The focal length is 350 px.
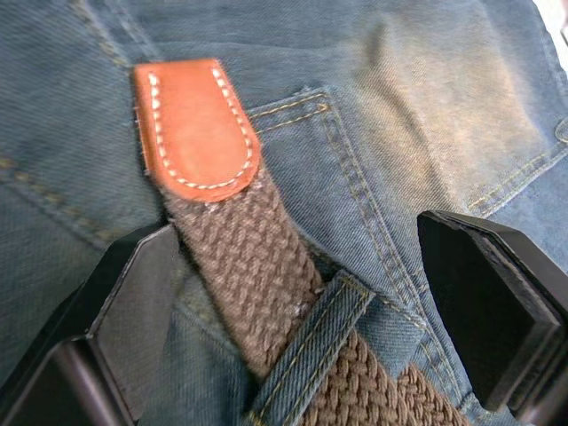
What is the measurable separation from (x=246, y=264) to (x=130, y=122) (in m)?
0.052

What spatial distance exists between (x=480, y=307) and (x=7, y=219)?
0.106 m

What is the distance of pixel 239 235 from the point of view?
9.7 cm

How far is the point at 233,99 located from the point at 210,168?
0.080 feet

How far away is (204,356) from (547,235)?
7.82 inches

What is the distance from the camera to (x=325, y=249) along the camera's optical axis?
12.0 cm

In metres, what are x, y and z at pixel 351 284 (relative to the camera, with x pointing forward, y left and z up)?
(0.111, -0.021, -0.024)

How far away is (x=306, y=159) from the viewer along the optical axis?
0.125 m

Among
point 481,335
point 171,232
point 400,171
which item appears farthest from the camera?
point 400,171

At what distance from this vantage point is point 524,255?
0.067 metres

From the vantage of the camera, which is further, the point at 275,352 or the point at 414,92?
the point at 414,92

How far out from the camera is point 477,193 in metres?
0.170

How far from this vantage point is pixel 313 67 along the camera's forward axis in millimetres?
136

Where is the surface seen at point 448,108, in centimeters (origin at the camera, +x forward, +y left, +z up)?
(17.5, -8.3, 5.1)

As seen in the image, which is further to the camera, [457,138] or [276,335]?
[457,138]

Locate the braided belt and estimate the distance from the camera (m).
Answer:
(258,267), 0.098 m

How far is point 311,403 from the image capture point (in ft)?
0.303

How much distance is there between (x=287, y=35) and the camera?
134 mm
